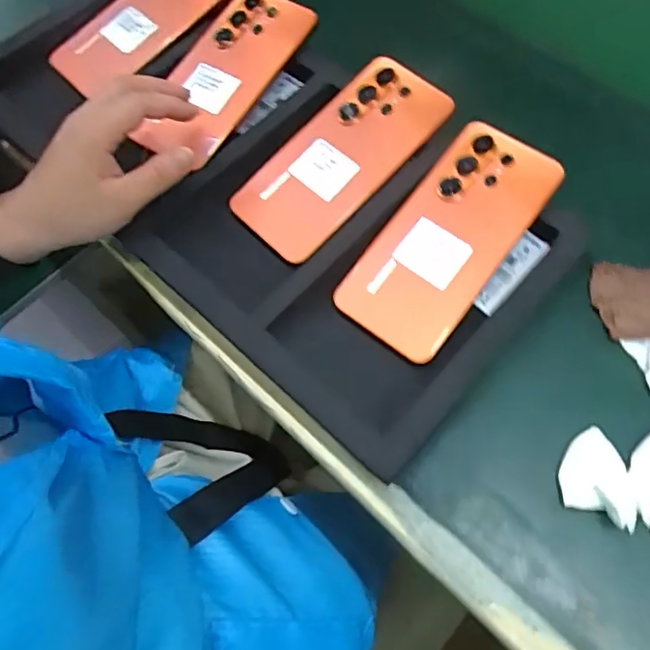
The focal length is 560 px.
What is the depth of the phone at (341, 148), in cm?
41.2
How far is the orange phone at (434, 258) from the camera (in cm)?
37.6
